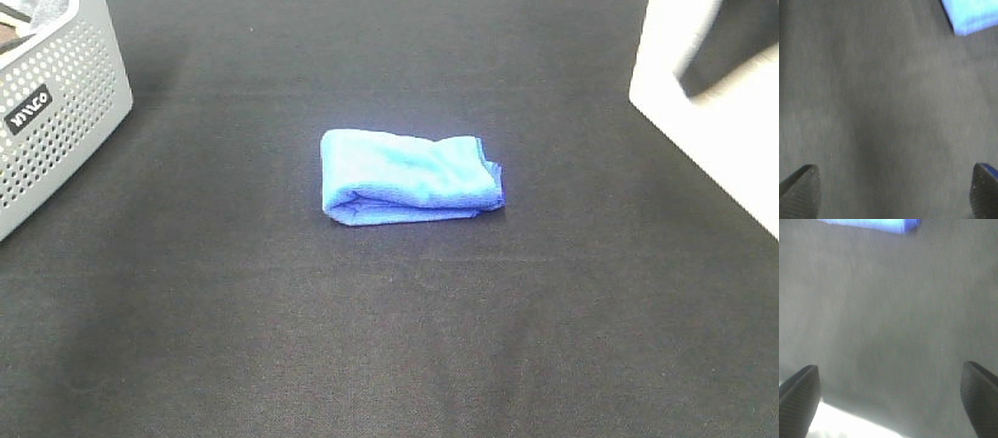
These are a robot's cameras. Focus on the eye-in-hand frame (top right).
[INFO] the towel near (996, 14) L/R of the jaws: right
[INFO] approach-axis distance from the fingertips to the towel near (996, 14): 37.1 cm
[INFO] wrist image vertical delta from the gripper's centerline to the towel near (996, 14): up by 7.3 cm
